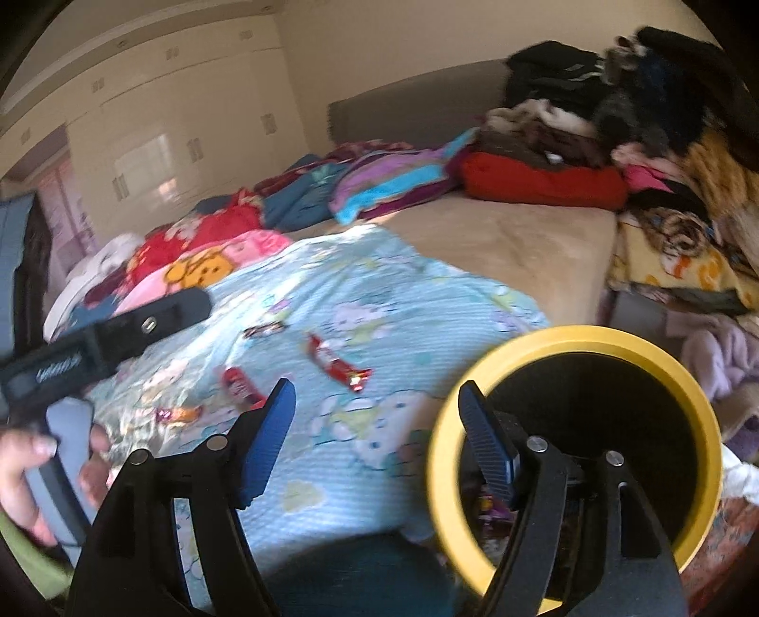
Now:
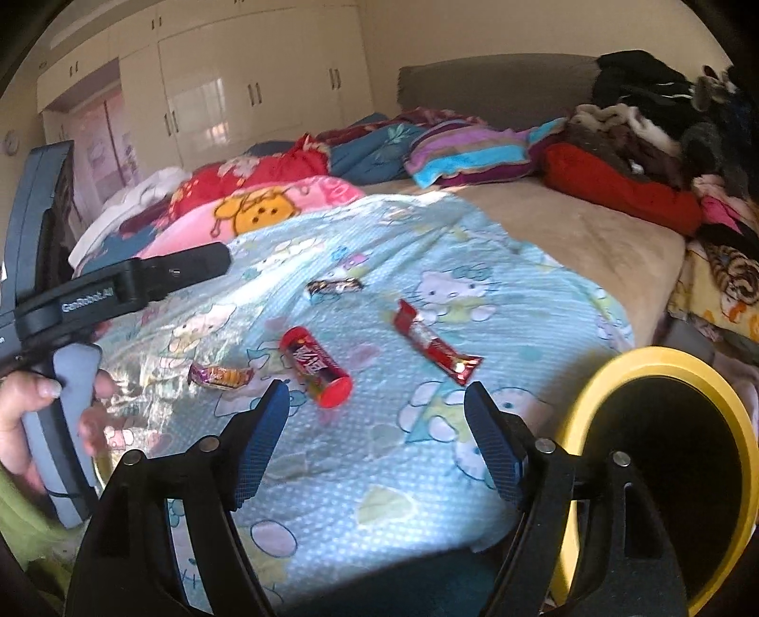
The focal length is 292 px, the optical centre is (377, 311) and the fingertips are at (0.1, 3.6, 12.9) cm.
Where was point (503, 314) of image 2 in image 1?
[402, 329]
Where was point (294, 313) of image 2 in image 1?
[234, 358]
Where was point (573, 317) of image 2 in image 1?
[468, 318]
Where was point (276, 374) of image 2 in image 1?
[222, 407]
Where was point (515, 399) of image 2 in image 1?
[408, 399]
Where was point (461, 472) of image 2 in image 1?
[361, 464]
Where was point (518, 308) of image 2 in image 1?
[415, 320]
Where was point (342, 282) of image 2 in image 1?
[269, 325]
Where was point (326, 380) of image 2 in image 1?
[251, 404]
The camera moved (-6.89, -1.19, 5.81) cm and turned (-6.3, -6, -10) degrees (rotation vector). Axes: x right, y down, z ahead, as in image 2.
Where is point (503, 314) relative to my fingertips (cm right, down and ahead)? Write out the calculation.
Same point in image 1: (402, 329)
Lens distortion: too large to triangulate
Depth by eye: about 28.6 cm
Right of the camera: about 13.3 cm
Down from the camera: about 0.3 cm
From the fingertips = (right, down, depth) - fingertips = (13.3, 0.3, 28.6) - (0.1, 3.6, 12.9) = (13.2, -3.3, 15.7) cm
Between the fingers? no
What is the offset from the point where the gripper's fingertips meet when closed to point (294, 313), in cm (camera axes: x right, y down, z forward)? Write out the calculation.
Same point in image 1: (234, 358)
Lens distortion: too large to triangulate
Depth by eye: about 34.7 cm
Right of the camera: about -10.1 cm
Down from the camera: about 0.2 cm
From the fingertips = (right, down, depth) - fingertips = (-10.1, 0.2, 34.7) - (0.1, 3.6, 12.9) = (-10.2, -3.4, 21.8) cm
Between the fingers? no
